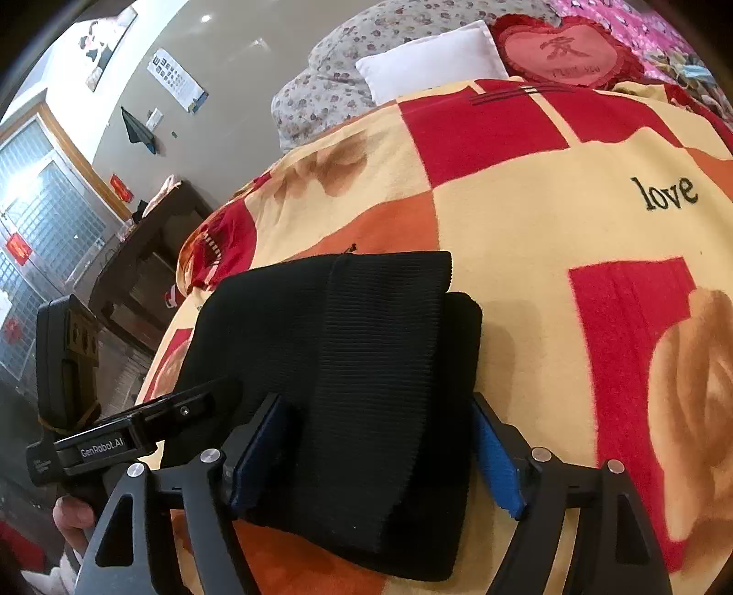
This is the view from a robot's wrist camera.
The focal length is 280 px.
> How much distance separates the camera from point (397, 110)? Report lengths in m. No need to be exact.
Around 0.35 meters.
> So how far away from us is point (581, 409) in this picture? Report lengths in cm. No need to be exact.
Around 9 centimeters.
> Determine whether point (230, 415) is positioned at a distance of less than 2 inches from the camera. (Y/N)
N.
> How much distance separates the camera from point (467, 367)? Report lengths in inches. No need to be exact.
Around 4 inches.
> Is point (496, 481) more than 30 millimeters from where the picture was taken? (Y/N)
Y.
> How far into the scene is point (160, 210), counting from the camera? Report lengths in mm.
Around 1268 millimeters.
